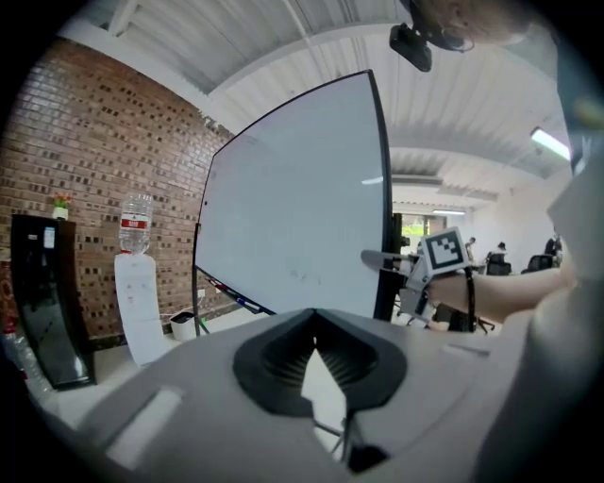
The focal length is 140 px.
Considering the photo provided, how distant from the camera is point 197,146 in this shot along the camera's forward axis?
3.288ft

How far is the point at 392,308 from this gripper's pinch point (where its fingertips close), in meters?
0.20

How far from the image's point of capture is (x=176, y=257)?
3.214 feet

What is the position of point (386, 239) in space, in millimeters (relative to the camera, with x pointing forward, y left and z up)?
(235, -145, 0)

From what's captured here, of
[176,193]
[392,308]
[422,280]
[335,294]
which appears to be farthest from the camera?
[176,193]

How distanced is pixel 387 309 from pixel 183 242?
1469 millimetres

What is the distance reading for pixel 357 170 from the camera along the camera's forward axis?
268 millimetres

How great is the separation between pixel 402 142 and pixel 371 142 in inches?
79.46

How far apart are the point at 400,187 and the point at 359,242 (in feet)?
9.09

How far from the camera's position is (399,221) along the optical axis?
9.14 inches

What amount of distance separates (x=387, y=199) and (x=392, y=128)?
2011 millimetres

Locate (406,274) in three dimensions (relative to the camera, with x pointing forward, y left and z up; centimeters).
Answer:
(19.2, -15.7, -5.4)

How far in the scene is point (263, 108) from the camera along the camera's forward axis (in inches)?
51.60

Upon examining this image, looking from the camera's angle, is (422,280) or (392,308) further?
(392,308)

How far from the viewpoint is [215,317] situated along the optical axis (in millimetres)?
1304

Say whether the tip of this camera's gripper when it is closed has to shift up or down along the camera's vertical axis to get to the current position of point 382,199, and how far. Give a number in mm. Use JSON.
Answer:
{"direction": "up", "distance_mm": 128}

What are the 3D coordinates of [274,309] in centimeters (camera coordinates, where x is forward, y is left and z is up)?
(36.1, 8.5, -19.3)

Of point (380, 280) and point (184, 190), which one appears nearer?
point (380, 280)

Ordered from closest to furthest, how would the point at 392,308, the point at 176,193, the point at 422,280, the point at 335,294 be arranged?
the point at 422,280
the point at 392,308
the point at 335,294
the point at 176,193

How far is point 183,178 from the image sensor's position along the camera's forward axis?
95.7 cm

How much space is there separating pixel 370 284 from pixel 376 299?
0.03 m

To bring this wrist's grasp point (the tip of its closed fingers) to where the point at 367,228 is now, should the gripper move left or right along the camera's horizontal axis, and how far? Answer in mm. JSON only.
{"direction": "right", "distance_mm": 109}

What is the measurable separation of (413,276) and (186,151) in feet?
5.39

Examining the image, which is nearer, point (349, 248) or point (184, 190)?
point (349, 248)

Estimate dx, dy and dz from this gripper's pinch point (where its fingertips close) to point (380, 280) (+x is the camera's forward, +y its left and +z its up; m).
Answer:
(0.125, -0.128, -0.021)

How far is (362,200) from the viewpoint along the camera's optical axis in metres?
0.26

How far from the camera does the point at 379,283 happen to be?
0.770 feet
